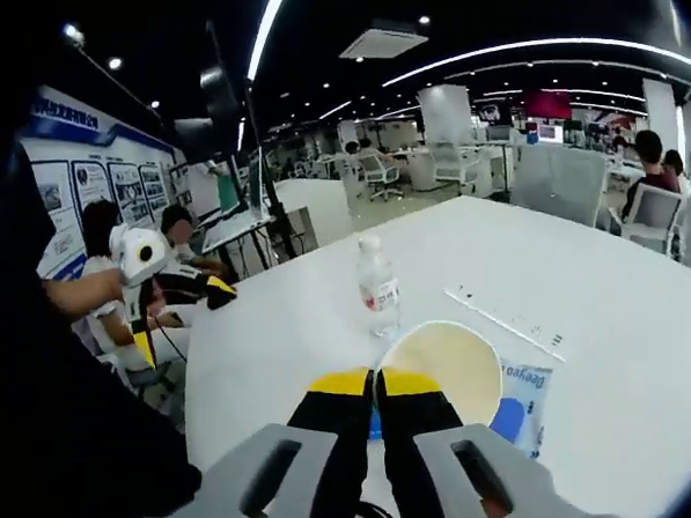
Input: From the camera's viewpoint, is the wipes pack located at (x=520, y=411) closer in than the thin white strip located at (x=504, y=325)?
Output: yes
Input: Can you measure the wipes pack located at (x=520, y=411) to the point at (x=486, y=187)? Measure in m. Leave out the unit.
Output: 3.582
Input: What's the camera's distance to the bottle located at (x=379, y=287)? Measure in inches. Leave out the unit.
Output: 14.2
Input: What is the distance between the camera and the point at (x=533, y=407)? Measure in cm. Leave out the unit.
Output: 19.7
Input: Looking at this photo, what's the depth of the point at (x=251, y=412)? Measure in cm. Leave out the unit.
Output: 31.7
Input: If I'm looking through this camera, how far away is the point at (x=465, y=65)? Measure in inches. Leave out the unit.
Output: 133.0
